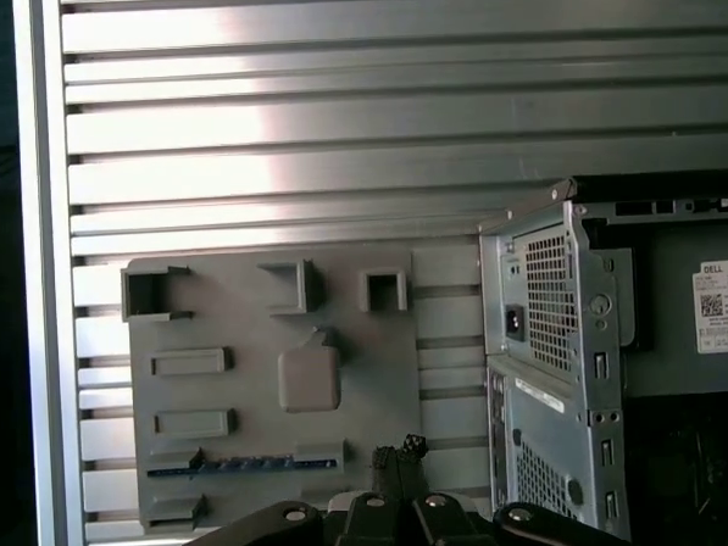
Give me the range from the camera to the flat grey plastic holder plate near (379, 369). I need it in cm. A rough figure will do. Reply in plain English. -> The distance between the lens and the flat grey plastic holder plate near (379, 369) is 37 cm.
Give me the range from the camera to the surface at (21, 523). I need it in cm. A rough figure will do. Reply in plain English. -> The distance between the lens and the surface at (21, 523) is 115 cm.
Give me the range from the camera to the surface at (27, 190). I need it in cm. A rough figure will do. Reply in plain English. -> The distance between the lens and the surface at (27, 190) is 38 cm.
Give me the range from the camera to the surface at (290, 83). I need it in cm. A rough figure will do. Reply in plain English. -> The distance between the lens and the surface at (290, 83) is 38 cm.
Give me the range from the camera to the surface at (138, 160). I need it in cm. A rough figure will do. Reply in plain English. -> The distance between the lens and the surface at (138, 160) is 38 cm.
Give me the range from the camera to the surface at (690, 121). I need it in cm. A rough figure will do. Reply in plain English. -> The distance between the lens and the surface at (690, 121) is 39 cm.
